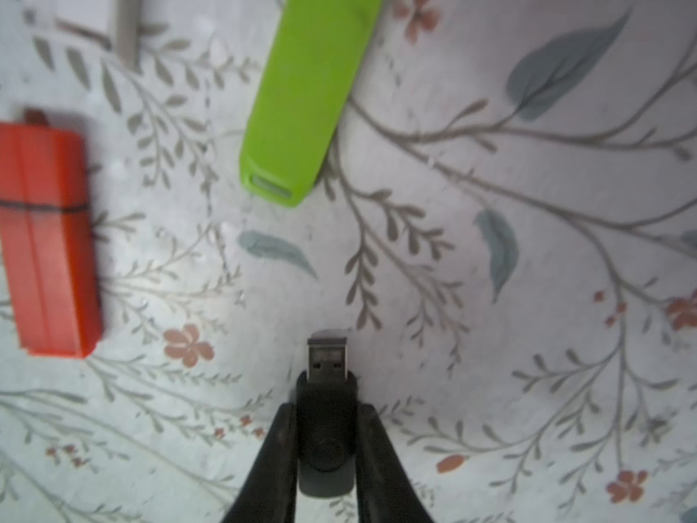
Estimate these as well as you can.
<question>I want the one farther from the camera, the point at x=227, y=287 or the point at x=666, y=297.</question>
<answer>point at x=666, y=297</answer>
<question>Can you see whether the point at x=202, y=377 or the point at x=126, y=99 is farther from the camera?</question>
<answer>point at x=202, y=377</answer>
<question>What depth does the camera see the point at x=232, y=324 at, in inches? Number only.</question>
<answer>3.4</answer>
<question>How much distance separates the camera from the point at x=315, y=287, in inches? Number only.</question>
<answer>3.4</answer>
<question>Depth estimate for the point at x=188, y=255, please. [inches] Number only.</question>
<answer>3.0</answer>
